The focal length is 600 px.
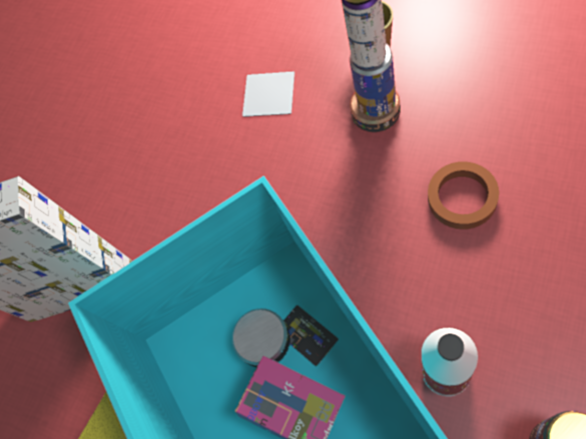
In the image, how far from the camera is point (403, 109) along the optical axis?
3.415ft

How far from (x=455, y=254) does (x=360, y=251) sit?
0.146m

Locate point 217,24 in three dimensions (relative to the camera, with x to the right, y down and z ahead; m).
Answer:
(-0.151, -0.391, 1.204)

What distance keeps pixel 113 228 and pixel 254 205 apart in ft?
1.182

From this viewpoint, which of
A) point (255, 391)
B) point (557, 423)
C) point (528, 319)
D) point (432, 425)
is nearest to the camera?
point (432, 425)

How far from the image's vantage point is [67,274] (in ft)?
2.940

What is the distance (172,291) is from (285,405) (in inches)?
9.33

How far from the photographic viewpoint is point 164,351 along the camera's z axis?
95.2 centimetres

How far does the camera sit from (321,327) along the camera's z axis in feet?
3.006

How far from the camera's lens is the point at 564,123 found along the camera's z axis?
0.970 metres

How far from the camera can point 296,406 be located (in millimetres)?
795

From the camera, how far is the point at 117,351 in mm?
813

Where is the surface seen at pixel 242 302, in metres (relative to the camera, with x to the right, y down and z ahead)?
(-0.080, 0.132, 0.958)

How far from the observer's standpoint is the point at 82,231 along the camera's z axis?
876mm

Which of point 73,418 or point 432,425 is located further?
point 73,418

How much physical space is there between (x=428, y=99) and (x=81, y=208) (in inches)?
25.51

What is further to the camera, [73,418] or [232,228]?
[73,418]
